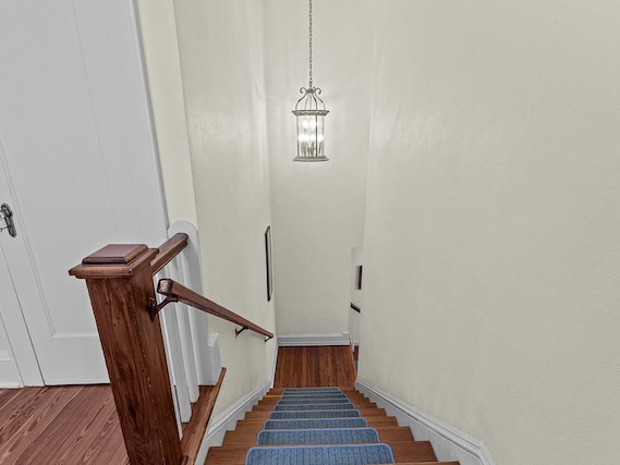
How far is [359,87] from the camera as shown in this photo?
4.41m

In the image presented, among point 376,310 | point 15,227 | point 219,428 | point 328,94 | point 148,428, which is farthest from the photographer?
point 328,94

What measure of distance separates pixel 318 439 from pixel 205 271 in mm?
1211

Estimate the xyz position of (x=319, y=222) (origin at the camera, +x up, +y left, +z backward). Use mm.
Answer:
(141, -144, -5006)

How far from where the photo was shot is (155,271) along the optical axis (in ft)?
3.56

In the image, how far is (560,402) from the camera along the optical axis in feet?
2.64

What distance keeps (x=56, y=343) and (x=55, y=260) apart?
0.42 meters

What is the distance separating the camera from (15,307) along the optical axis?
5.35ft

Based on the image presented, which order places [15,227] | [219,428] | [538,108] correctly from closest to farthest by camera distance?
[538,108] < [15,227] < [219,428]

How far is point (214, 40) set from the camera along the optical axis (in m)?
1.79

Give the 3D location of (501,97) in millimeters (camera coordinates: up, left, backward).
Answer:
(398, -565, -1021)

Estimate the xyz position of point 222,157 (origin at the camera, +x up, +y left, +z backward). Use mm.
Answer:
(425, 492, -1985)

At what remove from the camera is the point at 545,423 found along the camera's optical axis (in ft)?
2.81

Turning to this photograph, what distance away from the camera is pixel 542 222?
854 mm

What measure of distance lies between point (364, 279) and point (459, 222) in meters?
2.14

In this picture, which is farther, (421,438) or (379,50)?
(379,50)

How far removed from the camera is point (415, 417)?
188 cm

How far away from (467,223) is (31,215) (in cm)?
178

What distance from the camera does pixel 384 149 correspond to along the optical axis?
8.50ft

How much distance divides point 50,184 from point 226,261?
2.98 ft

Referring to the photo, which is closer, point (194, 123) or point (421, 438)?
point (194, 123)

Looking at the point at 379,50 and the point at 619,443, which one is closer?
the point at 619,443

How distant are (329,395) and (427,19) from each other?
3.41 m
